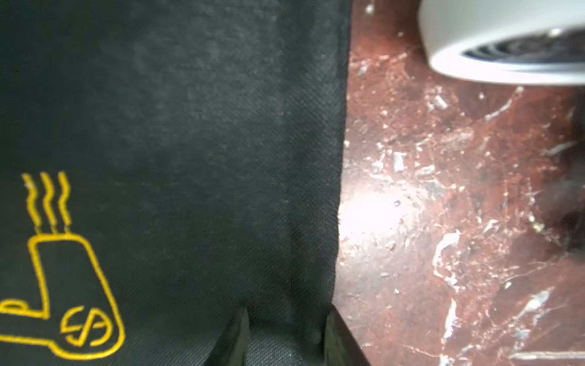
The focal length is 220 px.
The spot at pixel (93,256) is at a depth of 79 mm.
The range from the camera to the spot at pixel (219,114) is 74 mm.
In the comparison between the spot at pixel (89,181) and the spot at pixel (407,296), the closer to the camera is the spot at pixel (89,181).
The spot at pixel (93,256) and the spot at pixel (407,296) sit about 131 mm from each other.
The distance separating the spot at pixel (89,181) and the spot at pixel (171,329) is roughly 62 mm.
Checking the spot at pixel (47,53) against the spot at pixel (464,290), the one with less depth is the spot at pixel (47,53).
